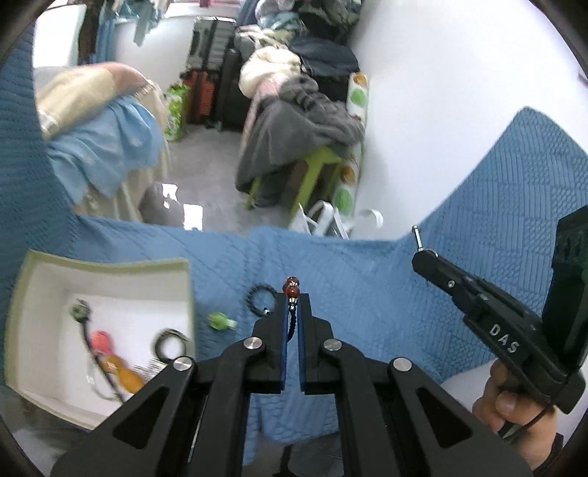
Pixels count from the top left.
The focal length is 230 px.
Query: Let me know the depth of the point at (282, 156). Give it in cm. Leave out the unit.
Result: 69.0
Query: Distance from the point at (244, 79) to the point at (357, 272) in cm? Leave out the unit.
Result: 109.6
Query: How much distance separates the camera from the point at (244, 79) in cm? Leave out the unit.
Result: 93.5
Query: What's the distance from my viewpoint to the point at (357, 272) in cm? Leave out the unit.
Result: 42.4
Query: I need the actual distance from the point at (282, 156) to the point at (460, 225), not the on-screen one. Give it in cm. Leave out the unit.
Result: 54.9
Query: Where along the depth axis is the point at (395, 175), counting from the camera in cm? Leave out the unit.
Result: 68.8
